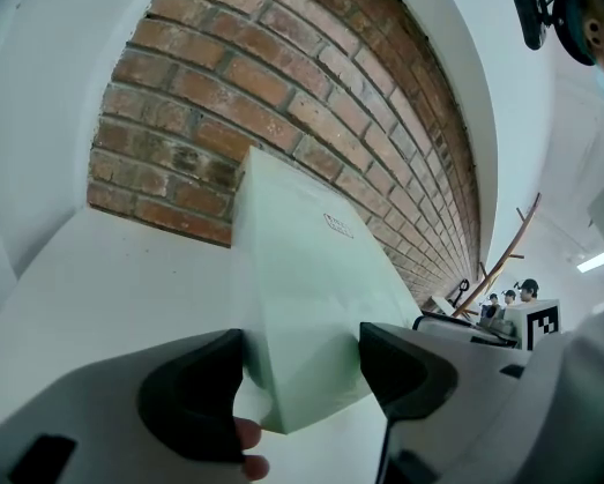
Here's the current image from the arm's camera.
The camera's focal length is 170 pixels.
[request] What distance separates the spot at (184,263) from the camera (cm)?
[reply] 26.5
[request] Is the point at (313,289) further away from the camera than the spot at (422,203)? Yes or no?
[reply] no
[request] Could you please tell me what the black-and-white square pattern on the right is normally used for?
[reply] A marker like that is normally used to help cameras work out position and orientation.
[request] Which is the closer of the two, the spot at (393,200) or the spot at (221,142)?
[reply] spot at (221,142)
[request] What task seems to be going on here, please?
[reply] Gripping or moving a pale box
[request] Could you estimate how far the spot at (412,213) is from the camera (cm)?
[reply] 56.6
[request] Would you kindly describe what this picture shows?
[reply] A gripper with black-tipped jaws is around a pale box on a white surface, with a red brick wall behind it and a few fingertips visible below.
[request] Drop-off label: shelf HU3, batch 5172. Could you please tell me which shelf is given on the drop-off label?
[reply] The shelf given on the label is HU3.
